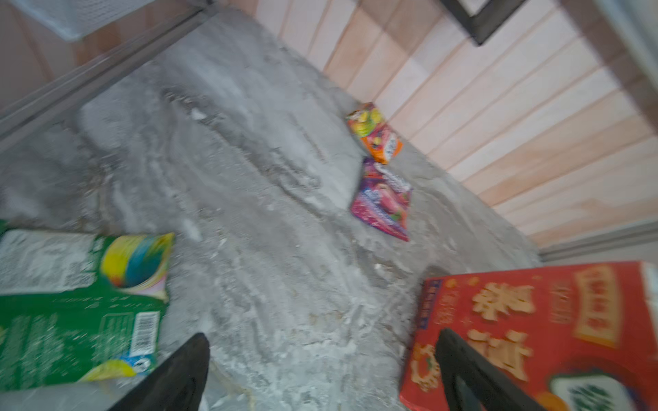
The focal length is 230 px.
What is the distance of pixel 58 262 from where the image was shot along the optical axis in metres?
0.22

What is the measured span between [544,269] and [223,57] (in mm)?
598

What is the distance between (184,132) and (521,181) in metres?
0.81

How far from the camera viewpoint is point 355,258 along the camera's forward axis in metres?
0.41

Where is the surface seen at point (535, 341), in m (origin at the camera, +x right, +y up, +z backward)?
(0.228, -0.130, -0.246)

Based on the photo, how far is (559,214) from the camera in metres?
0.68

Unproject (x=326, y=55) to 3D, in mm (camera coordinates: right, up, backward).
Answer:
(10, 339, -534)

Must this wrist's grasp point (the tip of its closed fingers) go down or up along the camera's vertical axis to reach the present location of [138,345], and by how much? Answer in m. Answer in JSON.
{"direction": "down", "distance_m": 0.071}

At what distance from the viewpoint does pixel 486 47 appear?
17.68 inches

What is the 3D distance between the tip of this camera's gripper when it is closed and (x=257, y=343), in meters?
0.23

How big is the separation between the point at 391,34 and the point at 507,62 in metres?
0.24

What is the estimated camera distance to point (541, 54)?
43.5 centimetres

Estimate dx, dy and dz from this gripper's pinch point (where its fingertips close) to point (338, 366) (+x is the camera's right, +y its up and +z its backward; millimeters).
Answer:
(24, -153, -231)

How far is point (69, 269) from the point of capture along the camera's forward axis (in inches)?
8.69

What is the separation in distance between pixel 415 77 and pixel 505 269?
0.52 m

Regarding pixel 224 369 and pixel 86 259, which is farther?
pixel 224 369

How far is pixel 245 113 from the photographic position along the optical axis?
1.347ft

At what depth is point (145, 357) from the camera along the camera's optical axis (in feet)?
0.74

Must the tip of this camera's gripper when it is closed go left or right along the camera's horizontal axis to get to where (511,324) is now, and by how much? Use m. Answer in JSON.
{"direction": "right", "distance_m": 0.229}

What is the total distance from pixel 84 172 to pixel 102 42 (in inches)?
9.51

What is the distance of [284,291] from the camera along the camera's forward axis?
328 mm

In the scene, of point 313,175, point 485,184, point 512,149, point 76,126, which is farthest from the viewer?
point 485,184

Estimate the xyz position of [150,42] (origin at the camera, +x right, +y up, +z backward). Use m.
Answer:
(-0.295, 0.272, -0.395)

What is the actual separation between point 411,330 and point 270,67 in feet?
1.82

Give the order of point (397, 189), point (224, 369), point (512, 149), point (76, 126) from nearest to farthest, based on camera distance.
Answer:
1. point (224, 369)
2. point (76, 126)
3. point (397, 189)
4. point (512, 149)

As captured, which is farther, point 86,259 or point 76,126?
point 76,126

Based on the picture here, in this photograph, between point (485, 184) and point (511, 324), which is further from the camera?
point (485, 184)
